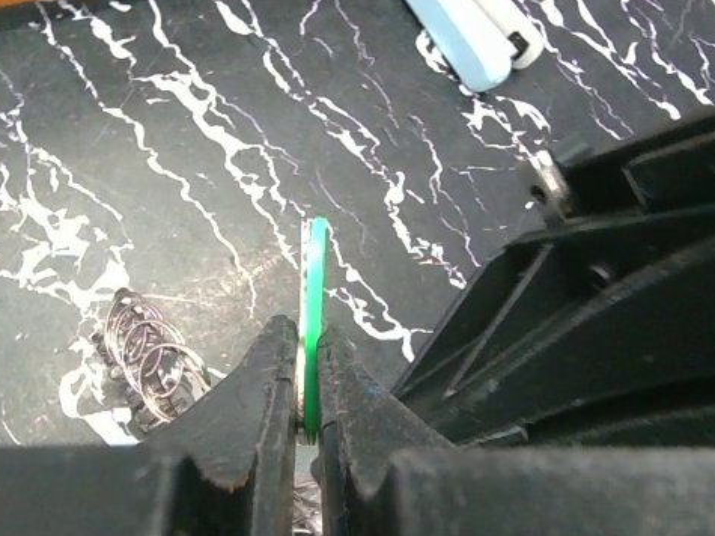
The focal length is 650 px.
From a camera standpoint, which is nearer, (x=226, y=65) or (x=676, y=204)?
(x=676, y=204)

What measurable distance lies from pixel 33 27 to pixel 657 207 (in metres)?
0.33

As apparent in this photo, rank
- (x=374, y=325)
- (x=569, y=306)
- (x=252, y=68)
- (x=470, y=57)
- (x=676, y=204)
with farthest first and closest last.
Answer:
1. (x=470, y=57)
2. (x=252, y=68)
3. (x=374, y=325)
4. (x=569, y=306)
5. (x=676, y=204)

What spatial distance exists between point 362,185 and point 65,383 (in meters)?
0.18

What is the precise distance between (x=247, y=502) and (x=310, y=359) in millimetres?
81

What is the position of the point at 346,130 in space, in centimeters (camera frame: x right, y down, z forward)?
(-0.7, -8.0, 37.6)

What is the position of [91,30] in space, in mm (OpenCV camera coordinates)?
(-146, -130, 345)

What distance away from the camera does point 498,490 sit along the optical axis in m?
0.03

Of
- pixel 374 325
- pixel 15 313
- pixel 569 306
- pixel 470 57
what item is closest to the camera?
pixel 569 306

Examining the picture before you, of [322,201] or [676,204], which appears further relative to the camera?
[322,201]

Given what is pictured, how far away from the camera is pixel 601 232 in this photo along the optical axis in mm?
138

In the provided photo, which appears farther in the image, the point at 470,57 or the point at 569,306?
the point at 470,57

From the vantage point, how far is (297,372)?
0.12 metres

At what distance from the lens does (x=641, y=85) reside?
0.46 meters

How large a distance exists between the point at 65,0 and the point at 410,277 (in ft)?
0.80

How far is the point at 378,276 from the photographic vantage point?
35.5 centimetres

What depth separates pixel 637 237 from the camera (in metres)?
0.13

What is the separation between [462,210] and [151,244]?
0.584ft

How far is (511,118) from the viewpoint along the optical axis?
417 millimetres

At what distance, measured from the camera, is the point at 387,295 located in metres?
0.35

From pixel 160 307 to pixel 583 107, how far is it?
304mm

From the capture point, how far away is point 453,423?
5.30 inches

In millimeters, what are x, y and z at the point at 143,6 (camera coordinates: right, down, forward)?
(-122, -149, 360)
